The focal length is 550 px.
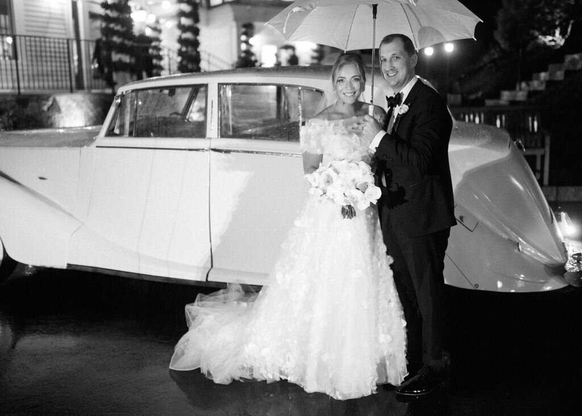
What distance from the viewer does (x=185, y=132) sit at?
442 centimetres

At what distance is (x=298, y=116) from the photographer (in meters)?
4.15

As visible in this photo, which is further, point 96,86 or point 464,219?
point 96,86

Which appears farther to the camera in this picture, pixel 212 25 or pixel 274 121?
pixel 212 25

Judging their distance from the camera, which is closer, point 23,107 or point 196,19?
point 23,107

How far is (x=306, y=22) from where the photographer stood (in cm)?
361

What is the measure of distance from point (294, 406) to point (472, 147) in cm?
216

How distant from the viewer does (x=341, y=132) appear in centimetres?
314

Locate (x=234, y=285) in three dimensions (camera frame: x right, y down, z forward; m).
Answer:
(-0.43, 0.58, 4.18)

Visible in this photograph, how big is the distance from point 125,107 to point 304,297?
2.52 meters

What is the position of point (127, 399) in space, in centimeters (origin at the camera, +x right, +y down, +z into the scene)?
(-96, 112, 323)

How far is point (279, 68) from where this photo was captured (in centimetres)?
435

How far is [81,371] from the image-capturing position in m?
3.60

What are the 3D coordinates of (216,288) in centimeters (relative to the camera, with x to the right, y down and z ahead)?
(-69, 75, 516)

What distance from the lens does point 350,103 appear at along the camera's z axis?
3.25 m

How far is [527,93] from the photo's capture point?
13.2m

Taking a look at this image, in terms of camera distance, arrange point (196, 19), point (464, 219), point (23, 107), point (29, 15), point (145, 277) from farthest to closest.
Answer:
1. point (196, 19)
2. point (29, 15)
3. point (23, 107)
4. point (145, 277)
5. point (464, 219)

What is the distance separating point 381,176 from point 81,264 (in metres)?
2.77

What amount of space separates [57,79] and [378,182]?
14.9 metres

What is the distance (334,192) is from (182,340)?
5.03ft

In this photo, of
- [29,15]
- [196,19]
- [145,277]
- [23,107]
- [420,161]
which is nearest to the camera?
[420,161]

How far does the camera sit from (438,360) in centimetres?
321

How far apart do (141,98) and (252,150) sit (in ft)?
4.13
